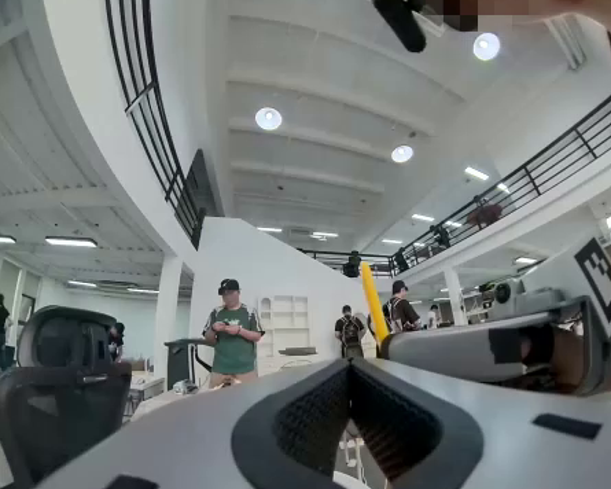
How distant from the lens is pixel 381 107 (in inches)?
169.43

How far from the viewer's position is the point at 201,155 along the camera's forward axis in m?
4.974

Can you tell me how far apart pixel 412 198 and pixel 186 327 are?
291.70 inches

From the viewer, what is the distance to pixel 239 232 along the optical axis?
4.490m

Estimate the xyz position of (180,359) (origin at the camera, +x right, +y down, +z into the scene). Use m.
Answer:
(-1.602, 1.358, 2.236)

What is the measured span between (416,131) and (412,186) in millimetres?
1723

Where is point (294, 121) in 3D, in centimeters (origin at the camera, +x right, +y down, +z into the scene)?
(-35.6, -303.3, 484.0)

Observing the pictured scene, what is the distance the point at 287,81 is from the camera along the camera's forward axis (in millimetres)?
3958

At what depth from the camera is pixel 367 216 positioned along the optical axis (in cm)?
785.8

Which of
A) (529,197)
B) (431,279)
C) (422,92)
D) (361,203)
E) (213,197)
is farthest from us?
(361,203)

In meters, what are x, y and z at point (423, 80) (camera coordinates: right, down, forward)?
(2.433, -3.810, 3.537)

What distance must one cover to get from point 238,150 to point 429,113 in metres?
5.082

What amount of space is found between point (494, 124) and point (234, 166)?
6.849 m

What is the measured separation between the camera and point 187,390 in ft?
4.265

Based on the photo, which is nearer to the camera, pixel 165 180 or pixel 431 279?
pixel 165 180

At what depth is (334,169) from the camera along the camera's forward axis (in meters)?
6.062

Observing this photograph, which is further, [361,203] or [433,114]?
[361,203]

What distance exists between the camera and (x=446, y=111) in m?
4.046

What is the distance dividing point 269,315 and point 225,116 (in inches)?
181.64

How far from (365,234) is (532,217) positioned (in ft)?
19.436

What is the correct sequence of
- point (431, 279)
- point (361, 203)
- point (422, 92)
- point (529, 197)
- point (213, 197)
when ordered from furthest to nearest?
1. point (361, 203)
2. point (213, 197)
3. point (431, 279)
4. point (422, 92)
5. point (529, 197)

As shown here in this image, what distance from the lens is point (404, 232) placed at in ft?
25.308

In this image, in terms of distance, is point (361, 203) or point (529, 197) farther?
point (361, 203)
